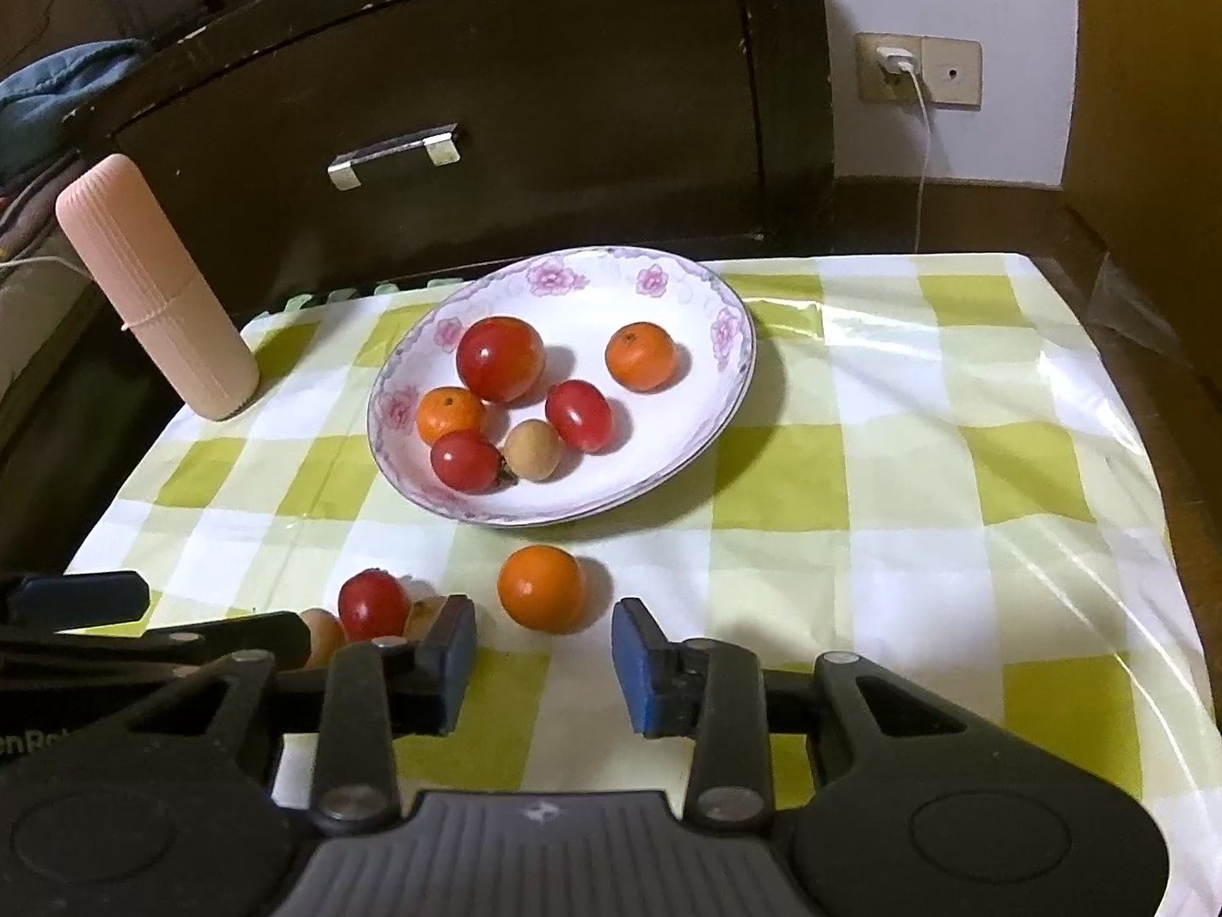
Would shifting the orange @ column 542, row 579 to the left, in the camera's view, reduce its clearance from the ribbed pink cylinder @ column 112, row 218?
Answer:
yes
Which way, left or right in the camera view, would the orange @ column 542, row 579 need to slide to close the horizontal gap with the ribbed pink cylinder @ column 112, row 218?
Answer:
left
